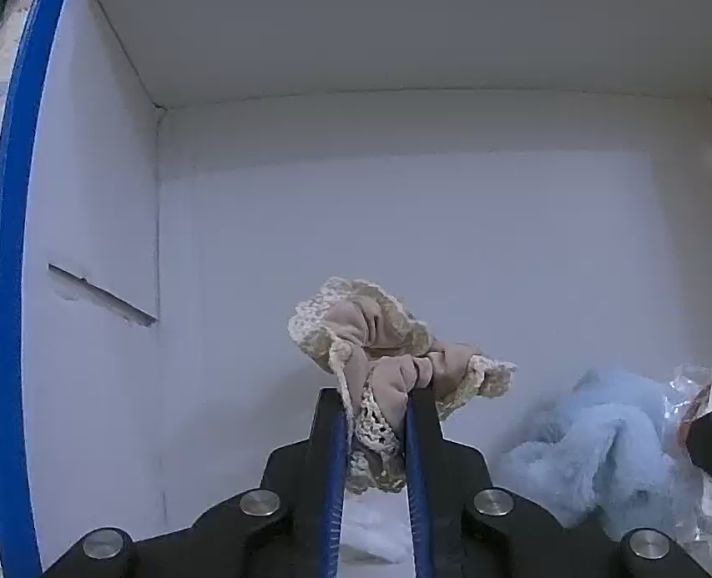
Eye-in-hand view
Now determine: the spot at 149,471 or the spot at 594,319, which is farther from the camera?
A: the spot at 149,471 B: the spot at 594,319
B: the spot at 594,319
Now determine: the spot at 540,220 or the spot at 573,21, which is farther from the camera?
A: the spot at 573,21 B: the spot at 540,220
B: the spot at 540,220
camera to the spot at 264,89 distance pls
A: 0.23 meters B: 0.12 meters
A: 0.23 meters
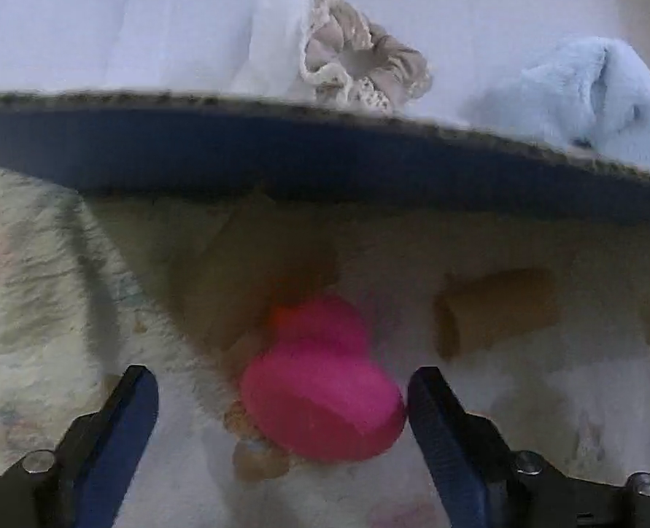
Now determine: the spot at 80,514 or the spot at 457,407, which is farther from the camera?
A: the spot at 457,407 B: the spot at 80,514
A: the spot at 457,407
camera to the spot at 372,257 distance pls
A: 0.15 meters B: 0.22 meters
A: 0.15 meters
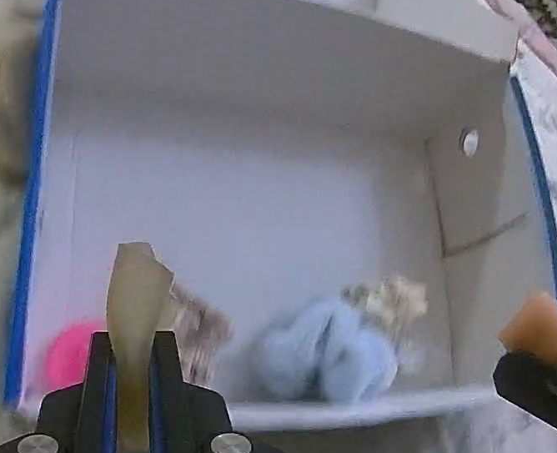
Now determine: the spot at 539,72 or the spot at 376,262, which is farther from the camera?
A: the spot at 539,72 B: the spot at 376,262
A: the spot at 539,72
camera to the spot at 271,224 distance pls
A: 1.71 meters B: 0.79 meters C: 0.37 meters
C: 0.37 meters
